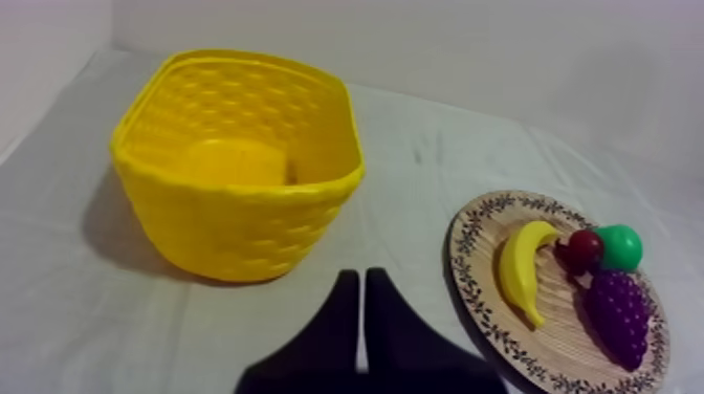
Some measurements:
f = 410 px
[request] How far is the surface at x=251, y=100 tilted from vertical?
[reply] about 6°
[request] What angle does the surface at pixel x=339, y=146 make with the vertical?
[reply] about 10°
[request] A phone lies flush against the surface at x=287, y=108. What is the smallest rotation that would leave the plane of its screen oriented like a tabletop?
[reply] about 81°
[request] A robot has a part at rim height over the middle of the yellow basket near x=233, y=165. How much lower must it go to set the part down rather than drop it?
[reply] about 11.2 cm
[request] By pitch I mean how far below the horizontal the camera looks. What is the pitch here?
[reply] about 38°
